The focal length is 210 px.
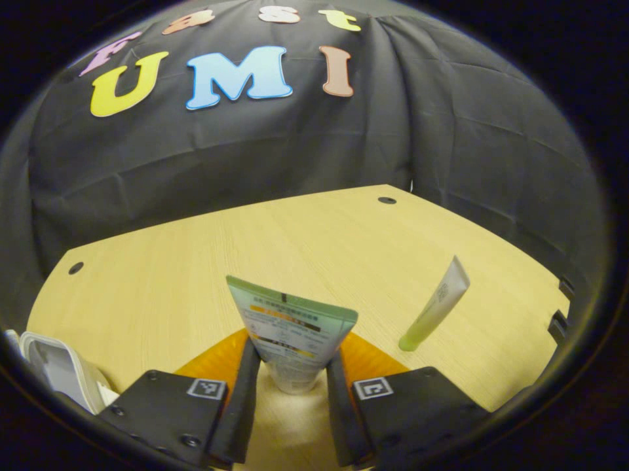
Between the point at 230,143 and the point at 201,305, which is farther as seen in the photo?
the point at 230,143

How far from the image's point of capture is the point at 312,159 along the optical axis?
2.735 feet

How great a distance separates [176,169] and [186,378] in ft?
2.695

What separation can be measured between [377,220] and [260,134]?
0.578 meters

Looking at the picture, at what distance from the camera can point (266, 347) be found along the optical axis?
0.318 ft

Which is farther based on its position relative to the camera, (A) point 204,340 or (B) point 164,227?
(B) point 164,227

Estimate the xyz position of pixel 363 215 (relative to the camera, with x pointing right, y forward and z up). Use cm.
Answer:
(12.9, 54.0, 6.0)

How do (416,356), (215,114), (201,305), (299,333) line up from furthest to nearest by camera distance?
1. (215,114)
2. (201,305)
3. (416,356)
4. (299,333)

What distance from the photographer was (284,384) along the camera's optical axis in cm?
12.5

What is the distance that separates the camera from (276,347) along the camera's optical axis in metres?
0.094

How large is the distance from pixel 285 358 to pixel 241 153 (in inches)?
31.56

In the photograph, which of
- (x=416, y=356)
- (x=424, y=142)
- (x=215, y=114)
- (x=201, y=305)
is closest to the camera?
(x=416, y=356)

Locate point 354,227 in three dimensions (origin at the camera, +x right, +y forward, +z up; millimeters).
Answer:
(93, 477, 22)

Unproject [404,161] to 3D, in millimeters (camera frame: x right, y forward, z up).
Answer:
(497, 1001, 450)

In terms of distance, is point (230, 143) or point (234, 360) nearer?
point (234, 360)

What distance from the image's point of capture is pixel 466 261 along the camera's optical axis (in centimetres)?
35.0

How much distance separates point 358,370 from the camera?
0.282 ft

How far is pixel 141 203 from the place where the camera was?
0.613m

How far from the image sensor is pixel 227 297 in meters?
0.272

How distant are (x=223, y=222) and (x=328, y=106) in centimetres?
72.5

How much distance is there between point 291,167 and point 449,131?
2.646ft

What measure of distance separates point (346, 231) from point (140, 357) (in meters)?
0.461

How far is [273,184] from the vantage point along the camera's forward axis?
0.812 m
